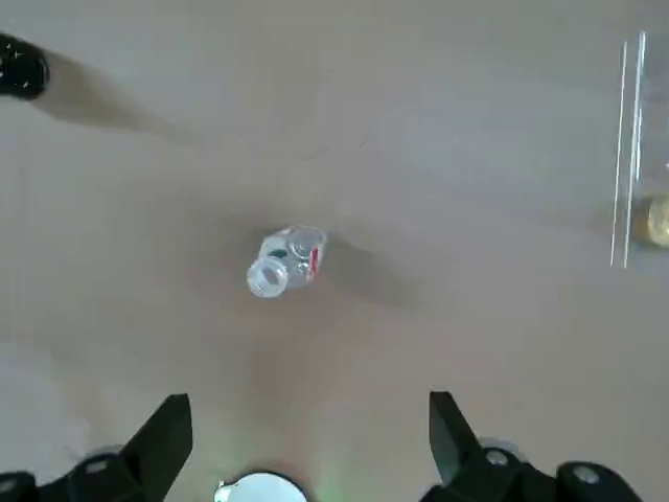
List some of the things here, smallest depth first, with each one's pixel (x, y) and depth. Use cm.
1. white round object: [268, 277], 42.1 cm
2. clear plastic bottle: [291, 257], 45.2 cm
3. clear plastic container: [640, 226], 53.1 cm
4. black bottle: [24, 69], 58.0 cm

